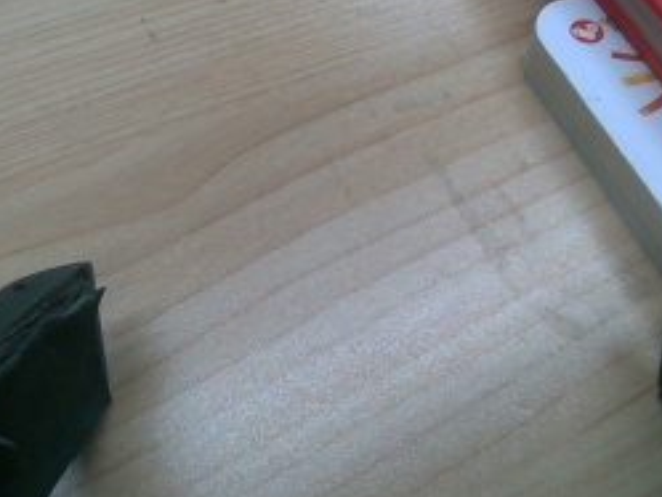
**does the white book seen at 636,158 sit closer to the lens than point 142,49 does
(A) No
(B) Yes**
(B)

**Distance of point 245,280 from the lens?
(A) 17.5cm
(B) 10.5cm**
(B)

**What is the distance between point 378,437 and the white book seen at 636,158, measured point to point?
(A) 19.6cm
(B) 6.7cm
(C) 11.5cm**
(B)

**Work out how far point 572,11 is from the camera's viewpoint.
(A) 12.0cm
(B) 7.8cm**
(A)

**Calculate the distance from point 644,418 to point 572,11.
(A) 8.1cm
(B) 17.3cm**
(A)

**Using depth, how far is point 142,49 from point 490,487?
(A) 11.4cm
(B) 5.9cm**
(A)

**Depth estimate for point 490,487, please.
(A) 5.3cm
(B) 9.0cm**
(B)

